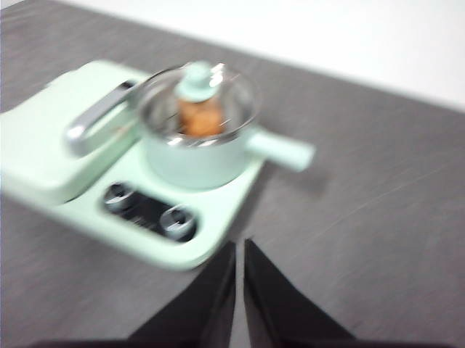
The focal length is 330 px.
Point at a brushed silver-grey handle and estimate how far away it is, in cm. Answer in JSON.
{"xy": [75, 134], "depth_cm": 39.7}
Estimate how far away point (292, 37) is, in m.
0.748
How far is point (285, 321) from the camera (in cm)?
7.1
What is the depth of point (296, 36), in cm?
74.5
